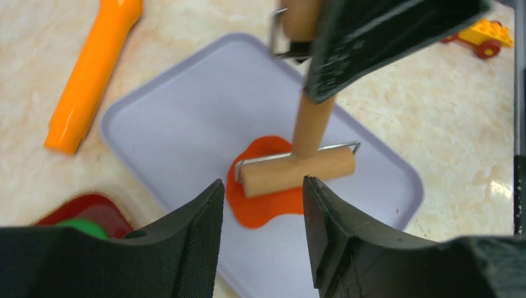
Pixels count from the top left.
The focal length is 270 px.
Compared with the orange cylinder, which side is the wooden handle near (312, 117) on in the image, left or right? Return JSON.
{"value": "right"}

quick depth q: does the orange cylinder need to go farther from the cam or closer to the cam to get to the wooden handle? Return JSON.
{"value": "closer"}

